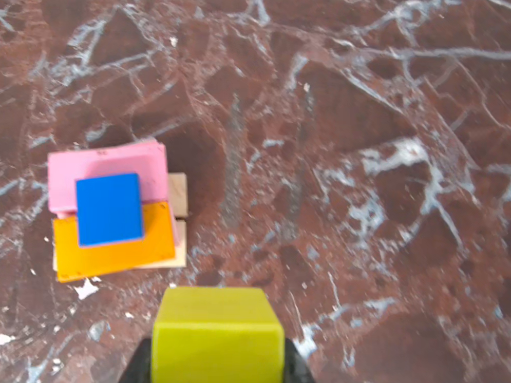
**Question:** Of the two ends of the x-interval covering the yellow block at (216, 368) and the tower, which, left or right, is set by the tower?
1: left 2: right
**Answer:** 1

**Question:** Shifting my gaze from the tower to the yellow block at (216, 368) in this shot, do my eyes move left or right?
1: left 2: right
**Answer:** 2

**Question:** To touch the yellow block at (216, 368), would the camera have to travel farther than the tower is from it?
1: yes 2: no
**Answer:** 2

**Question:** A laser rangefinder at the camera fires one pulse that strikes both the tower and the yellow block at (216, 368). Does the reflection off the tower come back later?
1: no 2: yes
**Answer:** 2

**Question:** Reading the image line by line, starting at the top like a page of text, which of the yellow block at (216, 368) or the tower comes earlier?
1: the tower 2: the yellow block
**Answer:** 1

